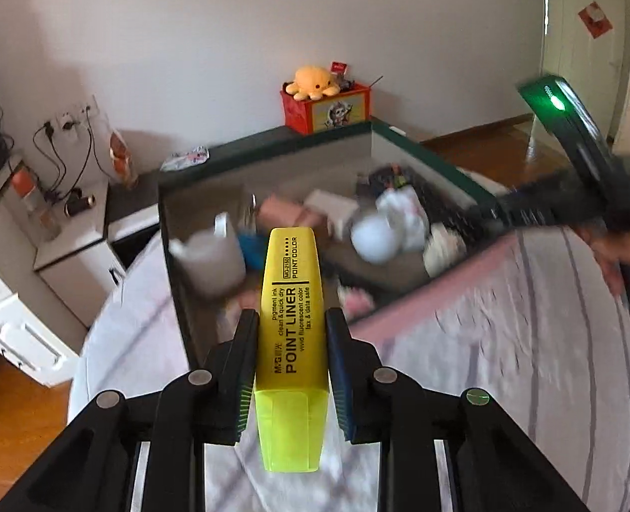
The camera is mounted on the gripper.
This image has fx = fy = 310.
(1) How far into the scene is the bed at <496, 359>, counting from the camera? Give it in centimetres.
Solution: 19.9
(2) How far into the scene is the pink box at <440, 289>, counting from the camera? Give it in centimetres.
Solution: 20.7
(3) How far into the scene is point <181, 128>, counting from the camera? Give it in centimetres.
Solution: 105.2
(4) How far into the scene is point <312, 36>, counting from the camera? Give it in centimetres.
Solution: 106.5
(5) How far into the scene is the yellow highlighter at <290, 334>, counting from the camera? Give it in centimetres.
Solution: 10.8
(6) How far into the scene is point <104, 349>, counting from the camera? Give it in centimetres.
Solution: 21.5
